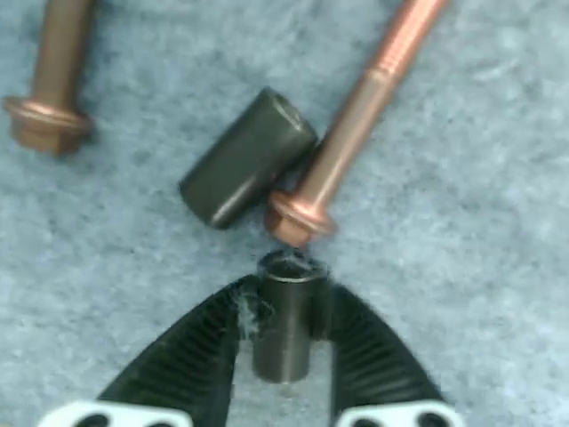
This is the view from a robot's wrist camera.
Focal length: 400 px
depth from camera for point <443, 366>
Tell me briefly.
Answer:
Maybe 12.5 cm.
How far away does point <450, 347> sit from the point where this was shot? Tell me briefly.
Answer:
Depth: 12.2 cm.
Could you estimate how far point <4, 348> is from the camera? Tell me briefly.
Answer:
Roughly 13.7 cm from the viewpoint.
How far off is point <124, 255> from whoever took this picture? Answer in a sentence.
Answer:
I'd estimate 12.1 cm.
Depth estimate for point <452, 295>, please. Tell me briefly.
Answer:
Roughly 11.6 cm from the viewpoint.
